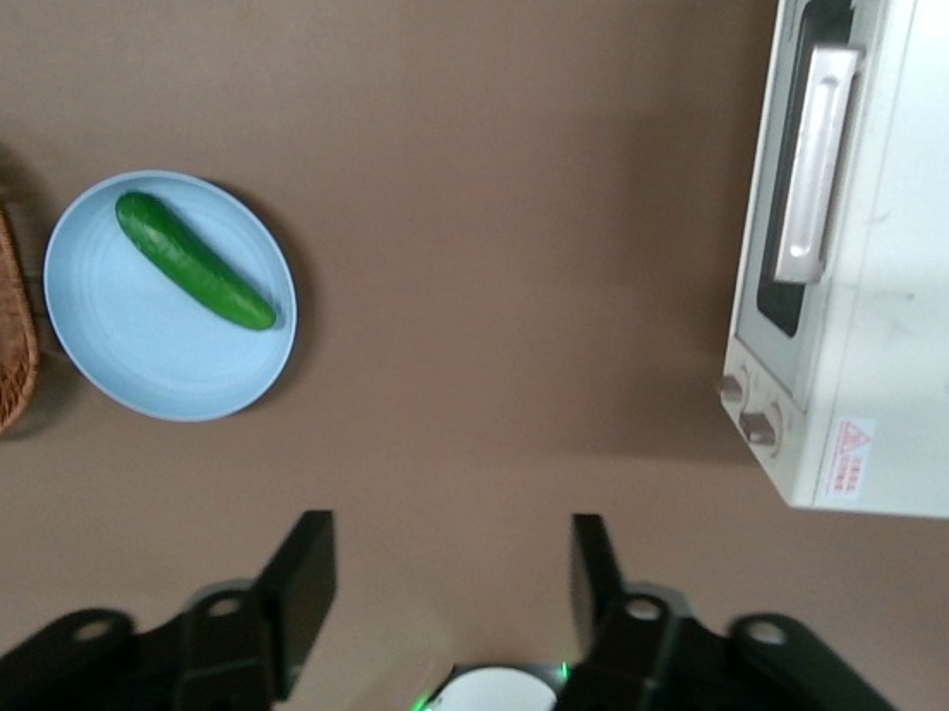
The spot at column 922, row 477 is 20.8cm above the table.
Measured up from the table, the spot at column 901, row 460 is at 20.8cm.
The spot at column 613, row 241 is 0.0cm above the table.
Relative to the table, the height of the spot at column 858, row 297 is 20.8cm.
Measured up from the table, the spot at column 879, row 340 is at 20.9cm.
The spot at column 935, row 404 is 20.9cm above the table.
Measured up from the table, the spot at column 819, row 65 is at 18.7cm.
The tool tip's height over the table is 44.0cm.
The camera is 57.6cm above the table.
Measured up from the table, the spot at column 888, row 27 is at 20.6cm.
